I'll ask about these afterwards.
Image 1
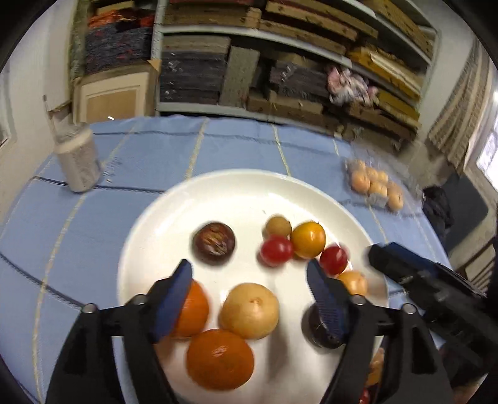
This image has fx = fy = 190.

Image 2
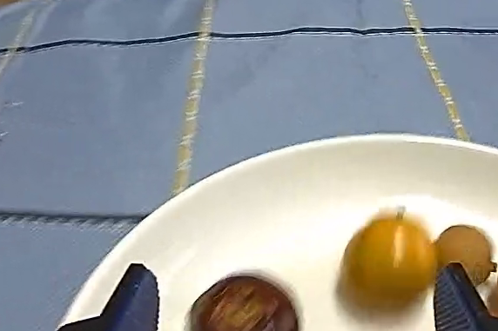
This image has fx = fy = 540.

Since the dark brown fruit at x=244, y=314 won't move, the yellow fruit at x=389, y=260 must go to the left in the image to meet it.
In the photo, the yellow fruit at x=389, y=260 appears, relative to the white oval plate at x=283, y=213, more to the right.
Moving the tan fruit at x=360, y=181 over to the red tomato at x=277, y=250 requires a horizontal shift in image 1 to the left.
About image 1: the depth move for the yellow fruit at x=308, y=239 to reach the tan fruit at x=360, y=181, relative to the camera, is farther
